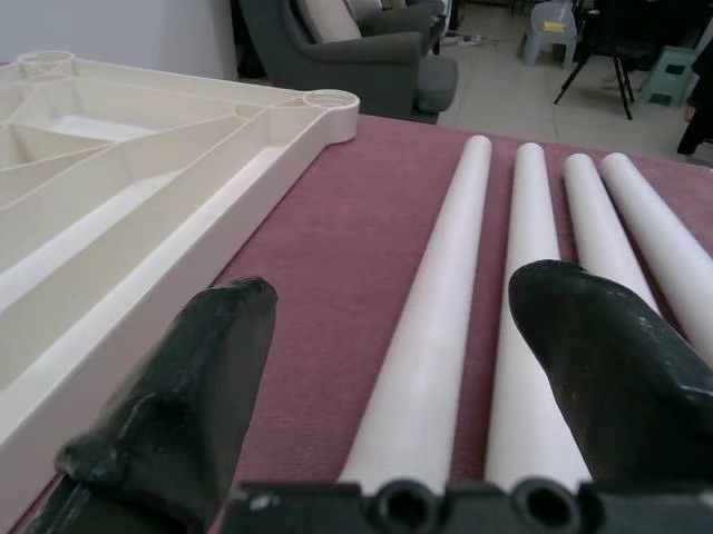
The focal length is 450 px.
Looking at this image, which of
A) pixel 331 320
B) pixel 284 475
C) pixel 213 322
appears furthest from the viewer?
pixel 331 320

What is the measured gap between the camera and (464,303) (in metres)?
0.202

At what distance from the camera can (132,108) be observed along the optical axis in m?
0.403

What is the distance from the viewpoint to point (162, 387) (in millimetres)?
59

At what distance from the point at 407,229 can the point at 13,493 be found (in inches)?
9.11

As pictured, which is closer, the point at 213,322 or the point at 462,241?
the point at 213,322

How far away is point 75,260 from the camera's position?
208mm

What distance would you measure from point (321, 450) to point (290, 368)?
0.042m

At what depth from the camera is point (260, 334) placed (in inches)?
3.47

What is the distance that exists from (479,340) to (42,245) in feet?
0.809

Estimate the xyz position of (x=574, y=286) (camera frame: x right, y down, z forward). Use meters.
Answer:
(0.039, 0.005, 0.080)

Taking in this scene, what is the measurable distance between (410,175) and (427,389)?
0.796 ft

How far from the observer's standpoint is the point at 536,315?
0.304 feet

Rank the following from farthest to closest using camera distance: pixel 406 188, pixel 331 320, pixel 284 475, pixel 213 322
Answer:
pixel 406 188, pixel 331 320, pixel 284 475, pixel 213 322

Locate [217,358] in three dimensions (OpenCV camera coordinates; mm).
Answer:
(-20, 14, 66)

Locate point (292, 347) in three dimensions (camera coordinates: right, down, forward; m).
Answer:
(-0.030, 0.040, 0.208)

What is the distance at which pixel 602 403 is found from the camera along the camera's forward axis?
71mm

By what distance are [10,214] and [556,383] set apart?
0.279 metres

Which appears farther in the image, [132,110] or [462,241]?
[132,110]

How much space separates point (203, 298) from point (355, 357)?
0.136 metres

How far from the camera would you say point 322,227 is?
0.295m

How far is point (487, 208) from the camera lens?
32.3cm

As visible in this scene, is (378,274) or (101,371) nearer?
(101,371)
